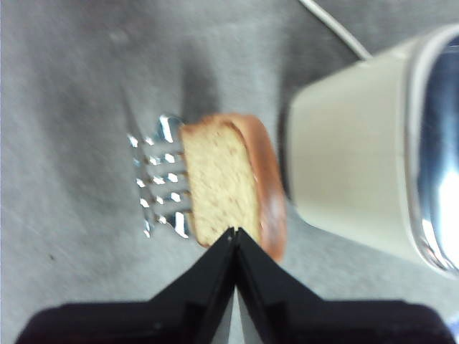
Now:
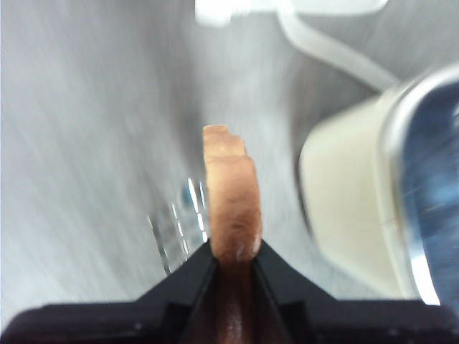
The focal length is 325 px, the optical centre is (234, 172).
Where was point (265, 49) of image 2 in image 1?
out of view
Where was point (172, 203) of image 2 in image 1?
[145, 133]
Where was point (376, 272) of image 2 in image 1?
[377, 212]
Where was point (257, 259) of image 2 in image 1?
on the gripper
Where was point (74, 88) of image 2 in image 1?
out of view
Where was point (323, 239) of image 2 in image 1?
[307, 189]
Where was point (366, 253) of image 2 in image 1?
[369, 192]
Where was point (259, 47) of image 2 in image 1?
out of view
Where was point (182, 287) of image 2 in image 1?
on the gripper
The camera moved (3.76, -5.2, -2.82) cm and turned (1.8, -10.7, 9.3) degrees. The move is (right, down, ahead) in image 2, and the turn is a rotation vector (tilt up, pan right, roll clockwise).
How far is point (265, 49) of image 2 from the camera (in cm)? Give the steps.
In image 1: out of view, so can't triangulate
Depth ≈ 37.3 cm
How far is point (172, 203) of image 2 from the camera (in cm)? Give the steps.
In image 1: (145, 133)
Lens distortion: small
Without the rotation = (145, 133) rotated by (-1.8, 10.7, -9.3) degrees = (204, 154)
Shift in y = 154 - 203 = -49 px
Pixels from centre = 154 - 172 = -18 px
Depth = (focal length · move down - pixels from centre · move ahead) / shift = (325 · (-5.2) - (-18) · (-2.82)) / (-49) = (-1690 - 50.76) / (-49) = -1740.76 / (-49) = 35.5 cm
